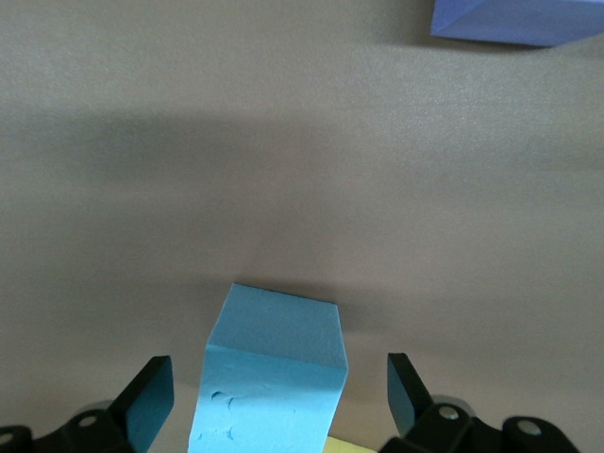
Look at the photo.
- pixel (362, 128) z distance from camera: 17.9 centimeters
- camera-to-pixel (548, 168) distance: 18.5 centimeters
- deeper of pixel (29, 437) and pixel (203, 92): pixel (203, 92)
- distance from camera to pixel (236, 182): 18.6 centimeters
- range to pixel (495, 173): 18.5 centimeters
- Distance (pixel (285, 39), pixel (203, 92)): 4.6 centimeters
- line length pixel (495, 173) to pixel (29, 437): 21.1 centimeters
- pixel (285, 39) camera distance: 16.8 centimeters
